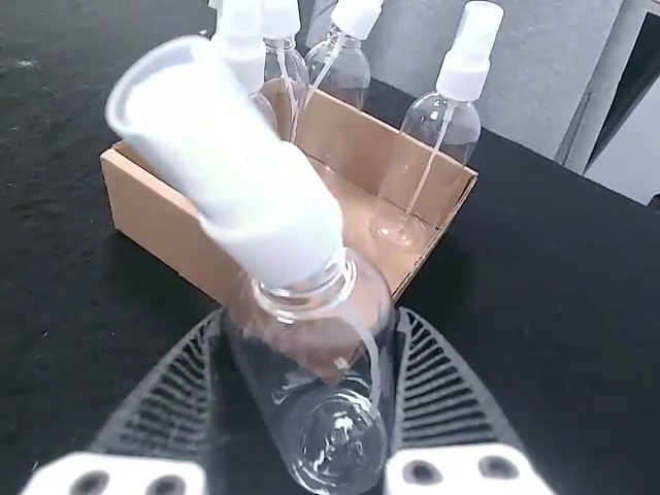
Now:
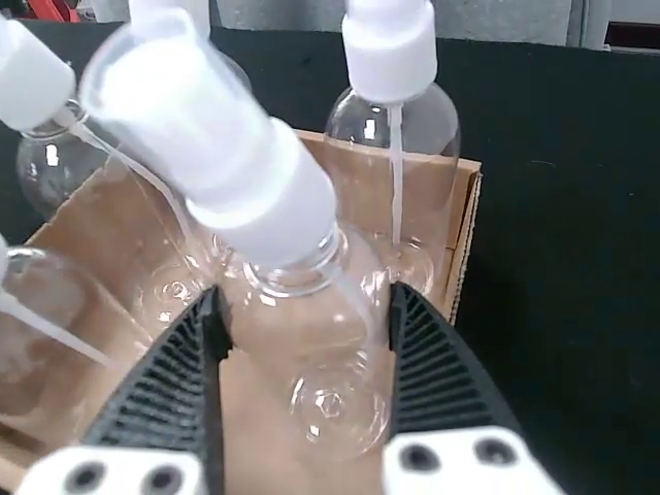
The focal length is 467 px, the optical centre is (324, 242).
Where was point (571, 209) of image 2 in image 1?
[516, 229]
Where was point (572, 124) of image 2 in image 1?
[532, 185]
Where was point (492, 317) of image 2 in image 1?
[451, 266]
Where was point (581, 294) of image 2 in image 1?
[507, 272]
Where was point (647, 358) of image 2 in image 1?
[535, 314]
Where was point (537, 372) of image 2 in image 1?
[470, 300]
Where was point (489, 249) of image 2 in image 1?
[460, 232]
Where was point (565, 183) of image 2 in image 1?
[517, 214]
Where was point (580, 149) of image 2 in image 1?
[532, 200]
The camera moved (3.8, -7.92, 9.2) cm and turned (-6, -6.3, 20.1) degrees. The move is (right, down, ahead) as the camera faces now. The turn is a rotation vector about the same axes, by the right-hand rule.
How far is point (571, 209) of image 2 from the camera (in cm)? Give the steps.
Same point in image 1: (516, 229)
Lens distortion: small
With the camera's turn undone = (516, 229) rotated by (6, 6.3, -20.1) degrees = (555, 99)
Disparity in y = 99 - 209 = -110 px
Pixels from centre = 99 - 242 = -143 px
Depth = (focal length · move down - pixels from centre · move ahead) / disparity = (467 · (-7.92) - (-143) · 9.2) / (-110) = (-3698.64 - (-1315.6)) / (-110) = -2383.04 / (-110) = 21.7 cm
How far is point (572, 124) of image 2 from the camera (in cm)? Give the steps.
Same point in image 1: (532, 185)
Lens distortion: small
With the camera's turn undone = (532, 185) rotated by (6, 6.3, -20.1) degrees = (558, 47)
Disparity in y = 47 - 124 = -77 px
Pixels from centre = 47 - 242 = -195 px
Depth = (focal length · move down - pixels from centre · move ahead) / disparity = (467 · (-7.92) - (-195) · 9.2) / (-77) = (-3698.64 - (-1794)) / (-77) = -1904.64 / (-77) = 24.7 cm
